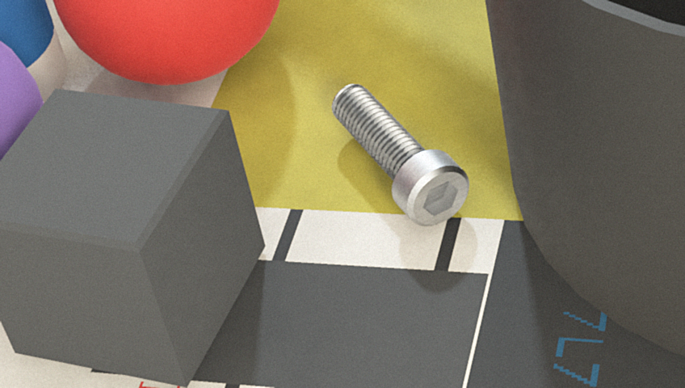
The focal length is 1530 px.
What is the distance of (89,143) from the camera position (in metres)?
0.37

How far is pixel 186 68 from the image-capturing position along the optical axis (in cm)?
43.5

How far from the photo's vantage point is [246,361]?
1.226ft

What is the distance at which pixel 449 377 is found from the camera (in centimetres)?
36.0

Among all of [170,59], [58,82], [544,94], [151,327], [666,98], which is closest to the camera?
[666,98]

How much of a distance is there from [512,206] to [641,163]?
8.3 centimetres

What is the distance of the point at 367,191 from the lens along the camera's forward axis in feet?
1.35

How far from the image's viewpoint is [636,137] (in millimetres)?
314

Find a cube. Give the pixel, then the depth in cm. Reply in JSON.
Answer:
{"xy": [123, 234], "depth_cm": 34.1}

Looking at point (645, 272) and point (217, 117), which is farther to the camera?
point (217, 117)

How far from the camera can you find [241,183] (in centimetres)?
38.2

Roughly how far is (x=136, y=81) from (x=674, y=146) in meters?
0.19

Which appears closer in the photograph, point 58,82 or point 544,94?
point 544,94

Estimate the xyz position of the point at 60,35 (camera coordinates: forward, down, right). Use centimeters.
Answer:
(49.0, -5.1, -9.1)

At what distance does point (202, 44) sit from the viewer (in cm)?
42.9

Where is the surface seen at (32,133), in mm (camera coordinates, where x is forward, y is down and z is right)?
(373, -15, -76)

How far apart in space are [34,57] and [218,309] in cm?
11.9
